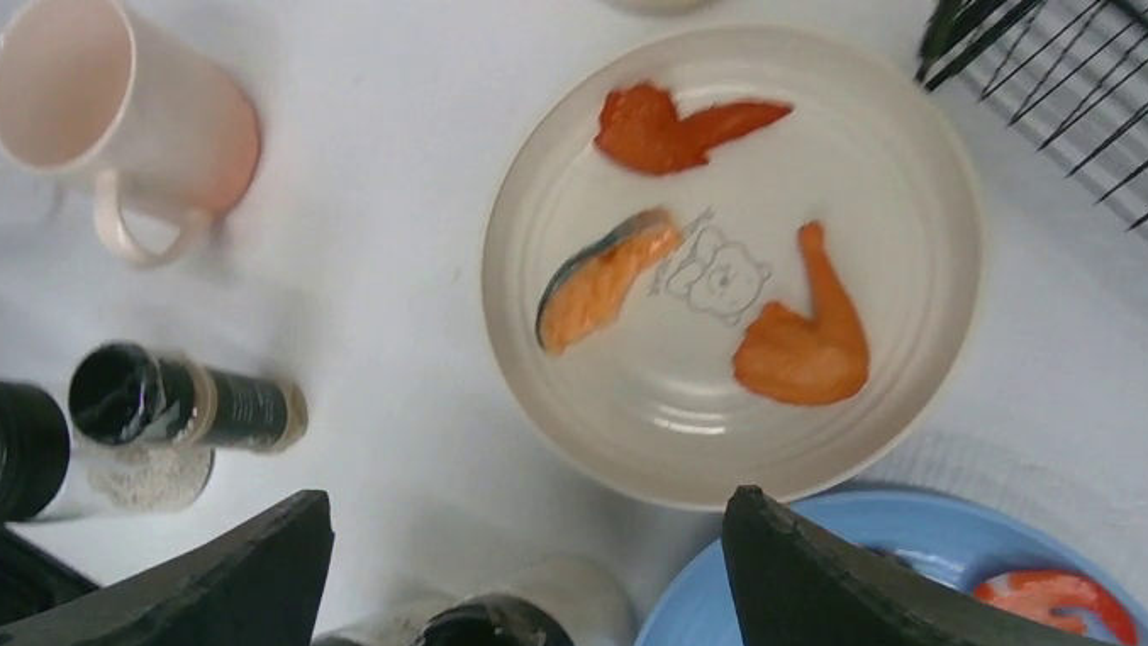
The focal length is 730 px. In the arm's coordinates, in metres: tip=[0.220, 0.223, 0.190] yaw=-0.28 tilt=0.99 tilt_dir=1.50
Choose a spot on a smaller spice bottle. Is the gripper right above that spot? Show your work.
Smaller spice bottle: at (144, 397)
Going straight down, the gripper lands at: (651, 483)
Offset right in the image ≈ -0.175 m
Offset up in the image ≈ 0.034 m
Image right, in the arm's axes = (cos(yaw), sin(yaw)) = (cos(-0.28), sin(-0.28)) = (0.961, -0.276)
Image up, in the arm's axes = (-sin(yaw), cos(yaw)) = (0.276, 0.961)
Move = offset right · image right + offset up · image up = -0.175 · (0.961, -0.276) + 0.034 · (0.276, 0.961) = (-0.159, 0.081) m
Goal = tip + move = (0.220, 0.223) + (-0.159, 0.081) = (0.061, 0.304) m
Length of the move = √((-0.159)² + 0.081²) = 0.178 m
Lined up (within 0.02 m)? 0.178 ≥ 0.02, so no
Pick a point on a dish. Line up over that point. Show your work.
Dish: at (635, 402)
Going straight down, the gripper lands at: (651, 483)
Offset right in the image ≈ -0.009 m
Offset up in the image ≈ 0.036 m
Image right, in the arm's axes = (cos(yaw), sin(yaw)) = (cos(-0.28), sin(-0.28)) = (0.961, -0.276)
Image up, in the arm's axes = (-sin(yaw), cos(yaw)) = (0.276, 0.961)
Move = offset right · image right + offset up · image up = -0.009 · (0.961, -0.276) + 0.036 · (0.276, 0.961) = (0.001, 0.037) m
Goal = tip + move = (0.220, 0.223) + (0.001, 0.037) = (0.221, 0.260) m
Length of the move = √(0.001² + 0.037²) = 0.037 m
Already lined up (within 0.02 m)? 0.037 ≥ 0.02, so no
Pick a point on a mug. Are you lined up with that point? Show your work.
Mug: at (121, 117)
Going straight down, the gripper lands at: (651, 483)
Offset right in the image ≈ -0.211 m
Offset up in the image ≈ 0.156 m
Image right, in the arm's axes = (cos(yaw), sin(yaw)) = (cos(-0.28), sin(-0.28)) = (0.961, -0.276)
Image up, in the arm's axes = (-sin(yaw), cos(yaw)) = (0.276, 0.961)
Move = offset right · image right + offset up · image up = -0.211 · (0.961, -0.276) + 0.156 · (0.276, 0.961) = (-0.160, 0.208) m
Goal = tip + move = (0.220, 0.223) + (-0.160, 0.208) = (0.060, 0.431) m
Length of the move = √((-0.160)² + 0.208²) = 0.262 m
Lined up (within 0.02 m)? 0.262 ≥ 0.02, so no
